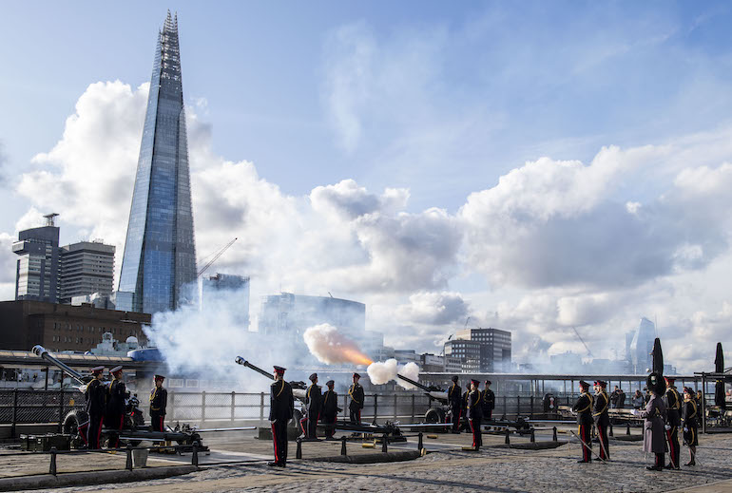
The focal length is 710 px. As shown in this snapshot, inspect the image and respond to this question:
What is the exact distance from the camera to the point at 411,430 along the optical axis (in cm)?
2789

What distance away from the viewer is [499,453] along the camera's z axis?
20.8 m

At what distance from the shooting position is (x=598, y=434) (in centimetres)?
1895

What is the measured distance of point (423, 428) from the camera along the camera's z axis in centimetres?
2697

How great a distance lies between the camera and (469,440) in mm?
24781

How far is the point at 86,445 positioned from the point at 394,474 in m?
7.86

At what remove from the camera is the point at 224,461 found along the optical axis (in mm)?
17031

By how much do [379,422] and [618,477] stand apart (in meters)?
18.7

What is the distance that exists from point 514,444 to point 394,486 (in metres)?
10.8

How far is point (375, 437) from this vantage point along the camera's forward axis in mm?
23484

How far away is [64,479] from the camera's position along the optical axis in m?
13.2

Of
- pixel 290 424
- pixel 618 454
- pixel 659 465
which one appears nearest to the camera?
pixel 659 465

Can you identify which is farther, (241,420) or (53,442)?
(241,420)

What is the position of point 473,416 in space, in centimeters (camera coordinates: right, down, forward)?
(318, 502, 2106)

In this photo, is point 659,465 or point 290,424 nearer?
point 659,465

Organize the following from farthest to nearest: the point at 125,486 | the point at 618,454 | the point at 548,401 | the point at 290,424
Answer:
the point at 548,401 > the point at 290,424 > the point at 618,454 > the point at 125,486

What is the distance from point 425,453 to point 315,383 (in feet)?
13.8

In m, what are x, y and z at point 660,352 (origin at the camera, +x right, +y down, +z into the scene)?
(12.69, 4.59, 30.78)

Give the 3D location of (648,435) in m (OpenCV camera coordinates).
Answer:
(6.78, 4.54, 17.11)

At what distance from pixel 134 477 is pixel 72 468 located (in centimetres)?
141

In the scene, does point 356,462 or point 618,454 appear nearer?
point 356,462

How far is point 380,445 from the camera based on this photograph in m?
21.8

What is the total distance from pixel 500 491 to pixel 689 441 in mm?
9153
